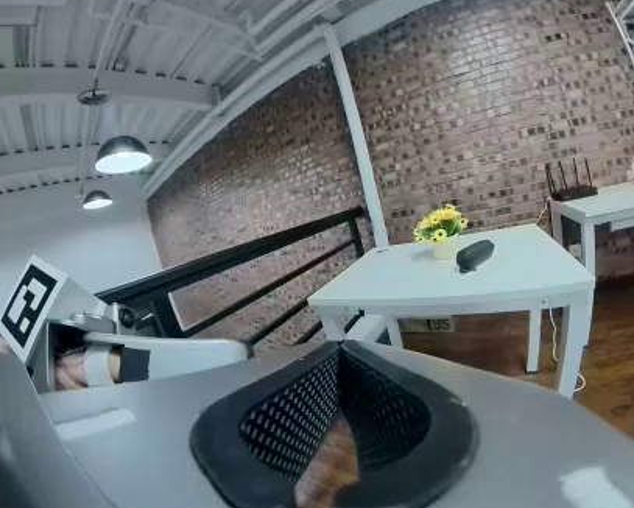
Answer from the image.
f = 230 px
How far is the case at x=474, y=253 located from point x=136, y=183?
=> 6.62 m
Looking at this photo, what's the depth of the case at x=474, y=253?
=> 0.60 m
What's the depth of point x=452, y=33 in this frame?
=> 1.08 m
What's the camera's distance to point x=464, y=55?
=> 1.10 m
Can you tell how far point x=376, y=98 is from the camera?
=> 1.57 m
